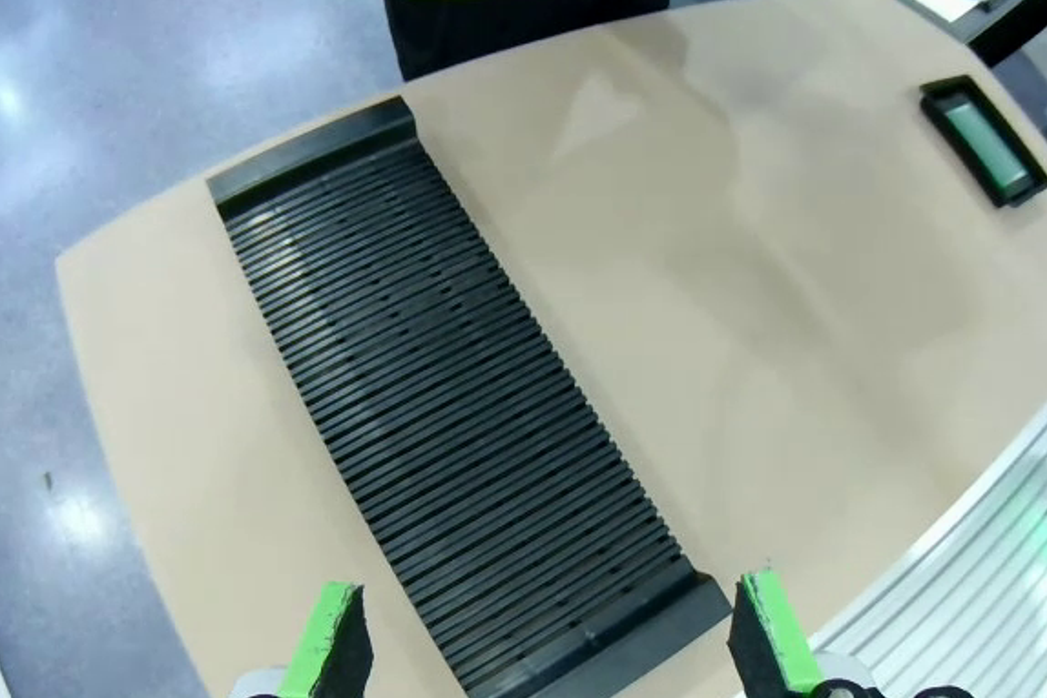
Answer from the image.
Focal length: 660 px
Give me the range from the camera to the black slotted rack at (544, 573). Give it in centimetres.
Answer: ~43 cm.
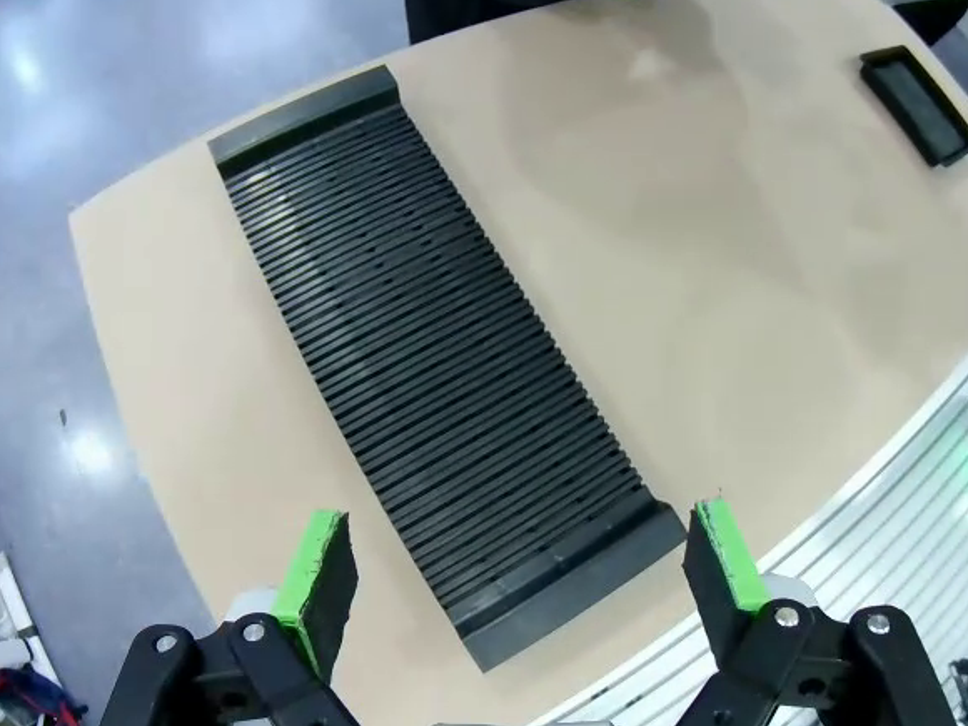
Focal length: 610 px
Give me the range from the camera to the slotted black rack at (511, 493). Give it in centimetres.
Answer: ~44 cm.
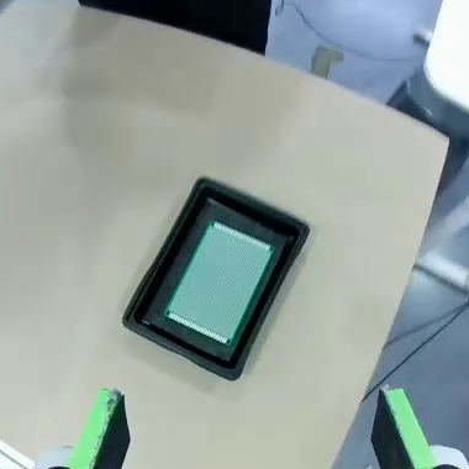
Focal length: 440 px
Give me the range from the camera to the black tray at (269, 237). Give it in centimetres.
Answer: ~50 cm.
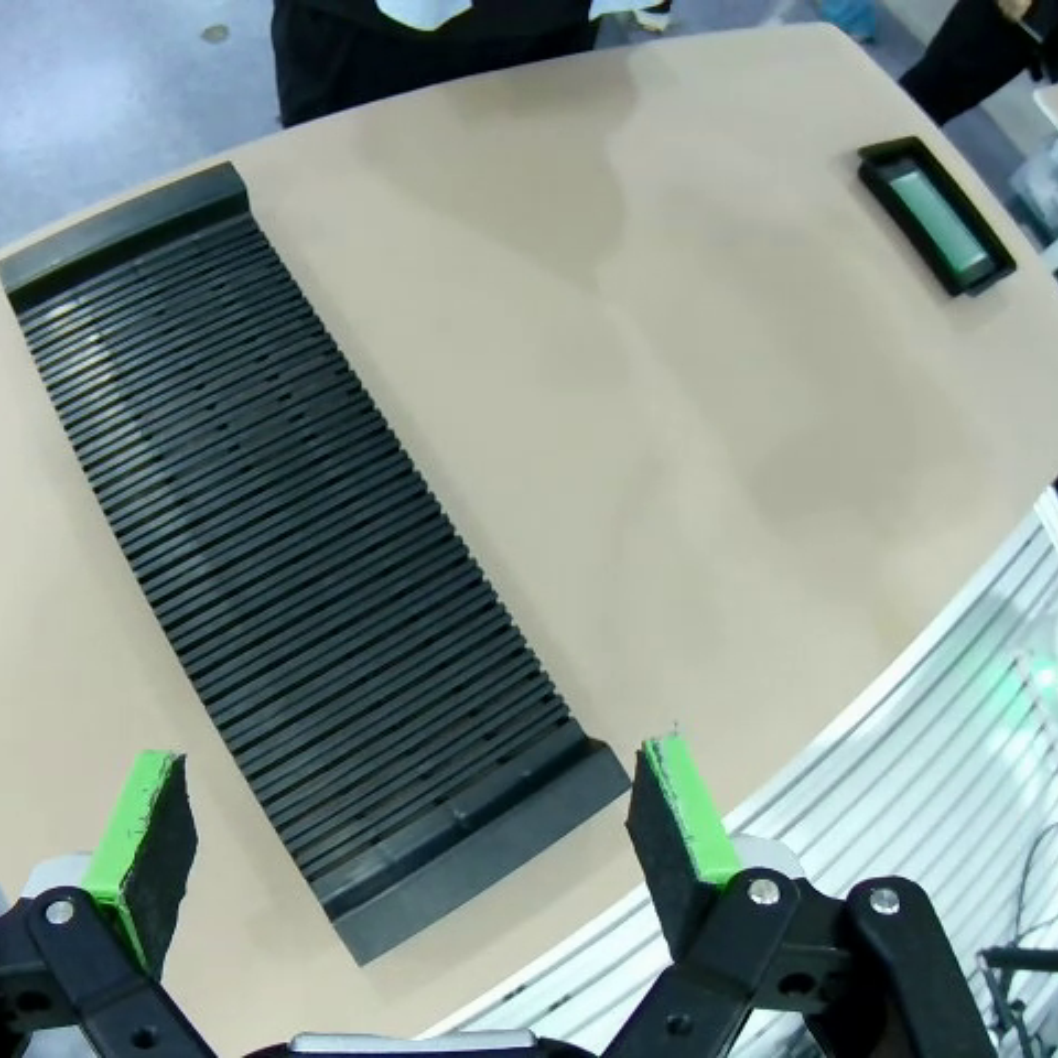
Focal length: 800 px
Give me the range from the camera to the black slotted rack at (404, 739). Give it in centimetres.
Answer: ~43 cm.
